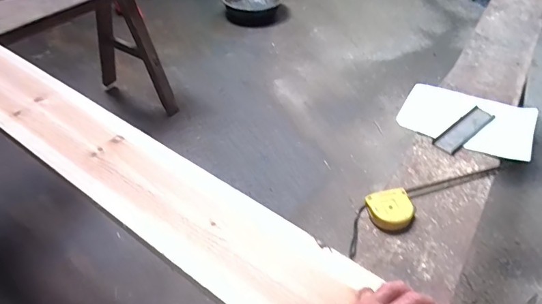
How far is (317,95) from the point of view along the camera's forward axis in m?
1.611

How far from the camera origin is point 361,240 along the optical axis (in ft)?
1.730

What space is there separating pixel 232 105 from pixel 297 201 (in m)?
0.514

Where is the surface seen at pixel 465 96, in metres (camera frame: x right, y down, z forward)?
(0.367, -0.105, 0.755)

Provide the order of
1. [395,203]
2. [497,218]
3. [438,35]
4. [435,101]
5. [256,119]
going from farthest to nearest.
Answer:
[438,35] > [256,119] > [497,218] > [435,101] > [395,203]

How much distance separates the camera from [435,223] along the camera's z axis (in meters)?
0.545

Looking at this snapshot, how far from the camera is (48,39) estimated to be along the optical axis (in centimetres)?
191.8

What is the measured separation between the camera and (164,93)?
4.595 feet

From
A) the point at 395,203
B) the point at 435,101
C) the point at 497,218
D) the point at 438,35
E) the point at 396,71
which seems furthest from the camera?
the point at 438,35

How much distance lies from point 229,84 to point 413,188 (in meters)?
1.133

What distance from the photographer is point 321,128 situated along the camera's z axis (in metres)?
1.446

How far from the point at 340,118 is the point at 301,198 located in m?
0.431

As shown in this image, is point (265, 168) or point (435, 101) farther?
point (265, 168)

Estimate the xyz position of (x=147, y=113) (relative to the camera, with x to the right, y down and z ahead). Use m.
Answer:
(-0.467, -0.145, 1.503)

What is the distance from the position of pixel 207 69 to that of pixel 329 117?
537mm

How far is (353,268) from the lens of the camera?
471mm

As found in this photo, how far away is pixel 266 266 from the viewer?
472 millimetres

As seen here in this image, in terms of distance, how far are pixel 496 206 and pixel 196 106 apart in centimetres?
104.3

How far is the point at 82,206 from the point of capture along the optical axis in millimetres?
1154

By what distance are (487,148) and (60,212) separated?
1.088 metres

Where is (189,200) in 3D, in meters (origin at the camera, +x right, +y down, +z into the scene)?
(-0.107, 0.064, 0.522)

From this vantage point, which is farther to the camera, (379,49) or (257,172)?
(379,49)

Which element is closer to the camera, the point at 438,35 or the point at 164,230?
the point at 164,230
